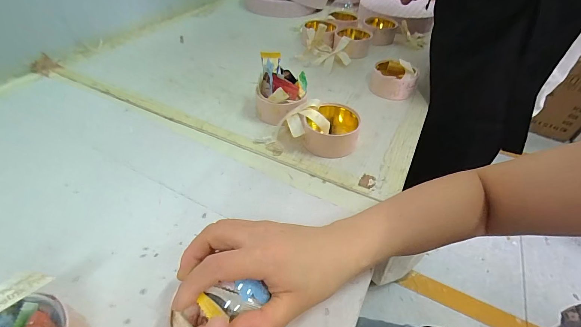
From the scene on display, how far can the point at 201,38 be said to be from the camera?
71.3cm

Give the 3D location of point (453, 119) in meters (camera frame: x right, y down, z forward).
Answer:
(0.308, -0.082, 0.555)

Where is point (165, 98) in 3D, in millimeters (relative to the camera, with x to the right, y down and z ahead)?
(-220, -113, 517)

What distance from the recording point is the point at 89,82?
546 mm

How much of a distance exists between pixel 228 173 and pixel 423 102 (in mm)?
387

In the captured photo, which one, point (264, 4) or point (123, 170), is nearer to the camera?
point (123, 170)

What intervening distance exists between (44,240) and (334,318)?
1.035ft

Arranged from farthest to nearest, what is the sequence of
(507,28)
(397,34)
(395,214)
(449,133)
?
1. (397,34)
2. (449,133)
3. (507,28)
4. (395,214)

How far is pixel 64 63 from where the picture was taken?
23.39 inches

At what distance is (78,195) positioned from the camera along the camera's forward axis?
363 millimetres

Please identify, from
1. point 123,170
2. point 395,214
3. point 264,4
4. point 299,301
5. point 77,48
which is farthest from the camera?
point 264,4

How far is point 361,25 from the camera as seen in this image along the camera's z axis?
761mm

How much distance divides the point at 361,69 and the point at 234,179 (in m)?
0.406

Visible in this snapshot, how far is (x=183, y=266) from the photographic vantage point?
0.789ft

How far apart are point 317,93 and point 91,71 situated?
1.453 ft

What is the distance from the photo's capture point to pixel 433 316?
962mm

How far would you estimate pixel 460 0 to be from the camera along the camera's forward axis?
19.09 inches

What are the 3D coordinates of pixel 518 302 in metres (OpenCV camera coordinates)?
(0.767, 0.469, 0.991)

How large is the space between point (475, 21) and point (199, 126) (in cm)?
47.9

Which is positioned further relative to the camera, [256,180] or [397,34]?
[397,34]

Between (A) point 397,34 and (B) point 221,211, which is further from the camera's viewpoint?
(A) point 397,34

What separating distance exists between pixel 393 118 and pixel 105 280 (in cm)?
45.4

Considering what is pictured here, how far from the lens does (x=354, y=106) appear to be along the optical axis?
530 mm
